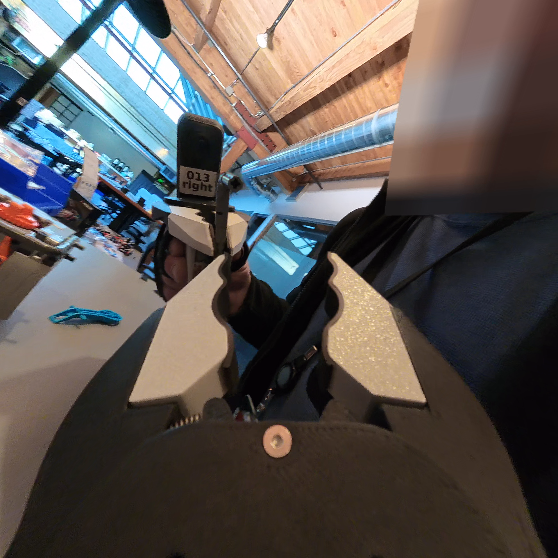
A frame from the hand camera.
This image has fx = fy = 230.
Of the surface at 46,74 and the surface at 324,403, the camera is closer to the surface at 324,403.
Out of the surface at 127,38 and the surface at 115,187, closest to the camera is the surface at 115,187.
Relative to the camera, the surface at 234,95 sits at a depth of 3.7 meters.
Of the surface at 146,468 and the surface at 319,166, the one with the larger depth is the surface at 319,166.
